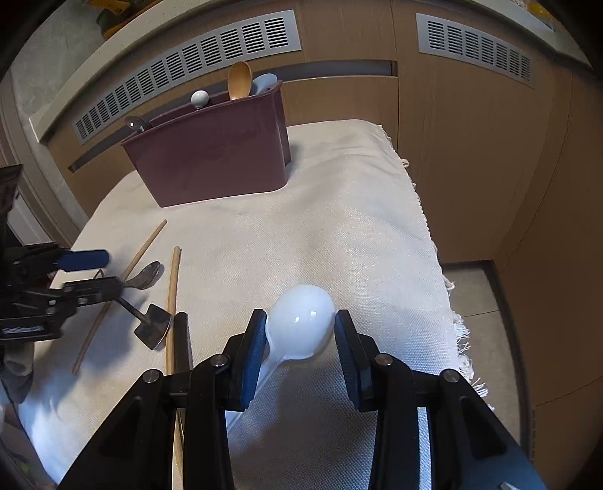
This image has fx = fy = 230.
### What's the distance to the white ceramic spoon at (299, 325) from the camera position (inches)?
4.4

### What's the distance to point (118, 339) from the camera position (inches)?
5.7

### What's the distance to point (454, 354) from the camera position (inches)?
4.2

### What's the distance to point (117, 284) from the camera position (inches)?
5.2

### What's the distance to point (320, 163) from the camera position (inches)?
9.8

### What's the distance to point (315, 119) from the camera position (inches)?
13.8

